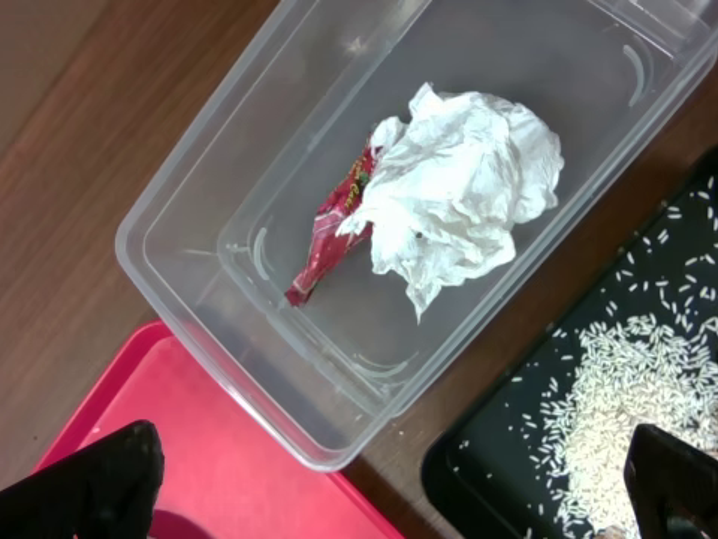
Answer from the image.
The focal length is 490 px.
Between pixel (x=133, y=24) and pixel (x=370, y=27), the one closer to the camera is pixel (x=370, y=27).
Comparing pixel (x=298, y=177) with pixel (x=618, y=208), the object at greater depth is pixel (x=298, y=177).
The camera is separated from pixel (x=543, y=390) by 29.9 centimetres.
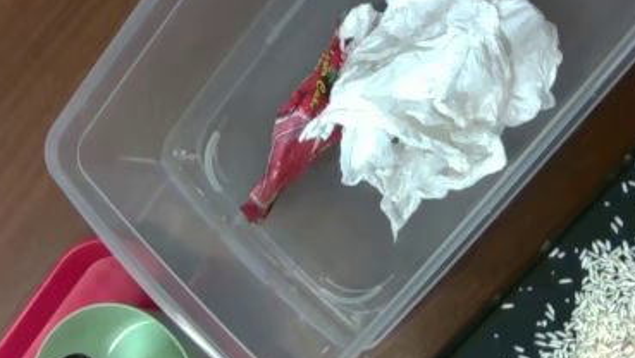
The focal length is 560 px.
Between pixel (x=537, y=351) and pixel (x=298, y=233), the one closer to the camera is pixel (x=537, y=351).
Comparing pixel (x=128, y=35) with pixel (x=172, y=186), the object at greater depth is pixel (x=172, y=186).
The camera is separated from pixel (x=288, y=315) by 34.4 centimetres.
